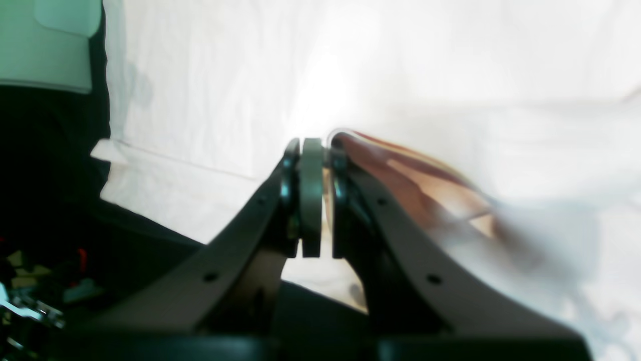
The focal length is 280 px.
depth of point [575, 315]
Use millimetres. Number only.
147

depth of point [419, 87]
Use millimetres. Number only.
186

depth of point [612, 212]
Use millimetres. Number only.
137

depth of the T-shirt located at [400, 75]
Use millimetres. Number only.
193

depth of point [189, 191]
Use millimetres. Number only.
352

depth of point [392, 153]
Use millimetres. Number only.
195

